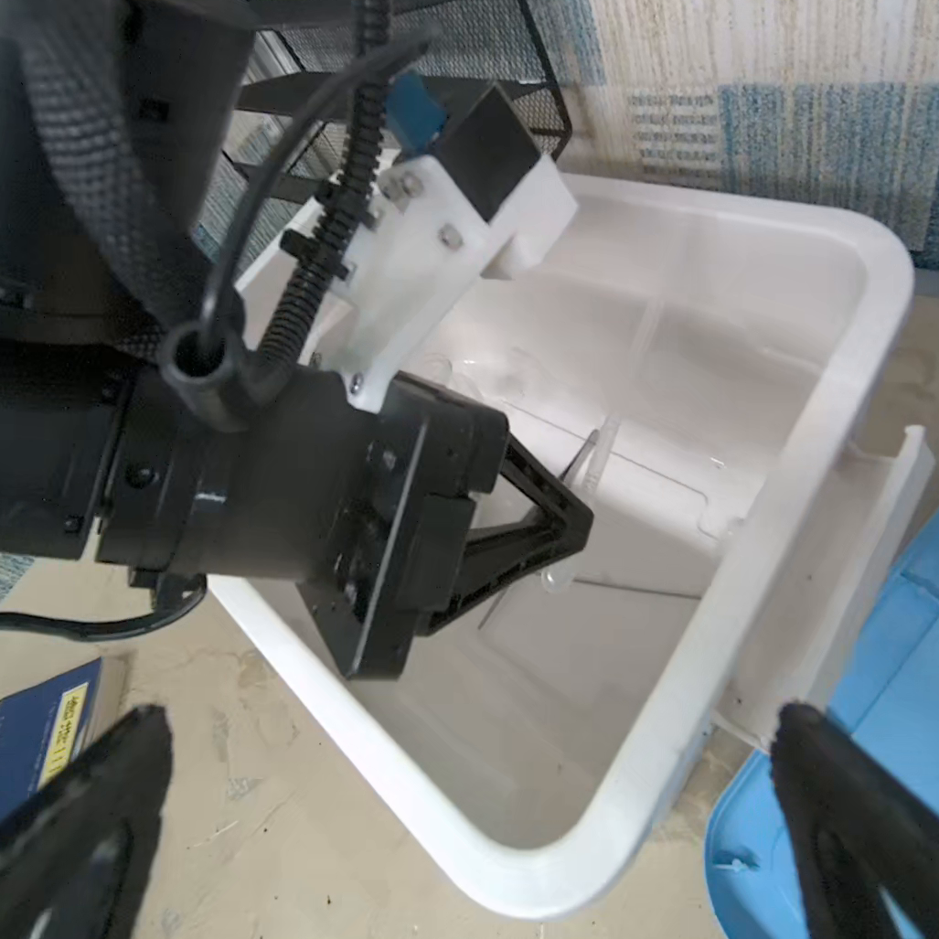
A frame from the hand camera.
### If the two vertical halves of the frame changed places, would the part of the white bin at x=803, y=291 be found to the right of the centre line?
no

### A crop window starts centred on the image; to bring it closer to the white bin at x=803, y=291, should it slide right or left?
right

